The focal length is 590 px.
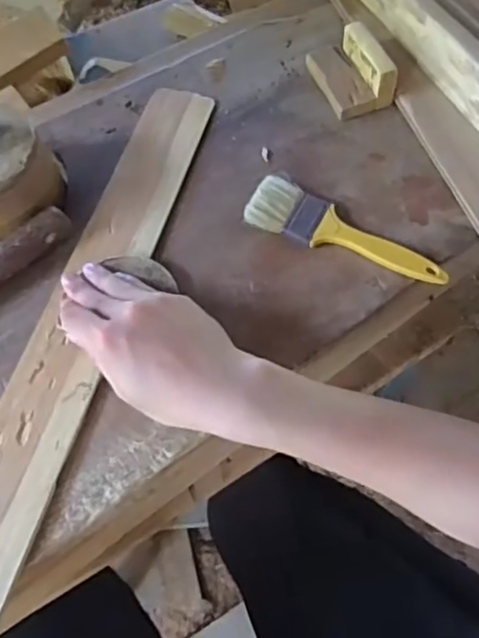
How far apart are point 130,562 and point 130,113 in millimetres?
835

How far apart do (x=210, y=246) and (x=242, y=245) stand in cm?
2.7

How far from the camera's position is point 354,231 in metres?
0.49

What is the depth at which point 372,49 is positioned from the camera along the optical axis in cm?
52.2

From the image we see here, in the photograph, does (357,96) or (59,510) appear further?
(357,96)

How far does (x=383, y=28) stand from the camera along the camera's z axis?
580mm

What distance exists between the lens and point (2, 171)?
469mm

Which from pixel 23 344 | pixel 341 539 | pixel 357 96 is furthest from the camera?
pixel 341 539

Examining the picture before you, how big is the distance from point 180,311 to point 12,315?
0.16 meters

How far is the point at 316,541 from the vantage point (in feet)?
2.51

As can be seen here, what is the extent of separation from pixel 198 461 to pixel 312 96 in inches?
14.13

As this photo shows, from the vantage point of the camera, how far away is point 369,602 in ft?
2.34

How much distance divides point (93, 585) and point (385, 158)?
53.2 centimetres

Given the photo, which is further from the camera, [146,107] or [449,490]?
[146,107]

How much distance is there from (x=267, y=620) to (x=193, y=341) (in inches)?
19.23

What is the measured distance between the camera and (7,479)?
445 millimetres

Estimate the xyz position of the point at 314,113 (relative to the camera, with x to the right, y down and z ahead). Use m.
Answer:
(0.074, -0.203, 0.557)

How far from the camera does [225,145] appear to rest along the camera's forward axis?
1.787 feet

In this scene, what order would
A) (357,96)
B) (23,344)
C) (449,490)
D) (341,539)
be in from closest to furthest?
1. (449,490)
2. (23,344)
3. (357,96)
4. (341,539)

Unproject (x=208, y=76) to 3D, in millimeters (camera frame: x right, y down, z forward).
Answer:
(-30, -247, 583)

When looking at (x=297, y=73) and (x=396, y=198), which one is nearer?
(x=396, y=198)

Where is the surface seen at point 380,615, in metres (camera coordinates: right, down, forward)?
(0.163, 0.330, 0.701)

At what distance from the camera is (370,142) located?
0.54 meters
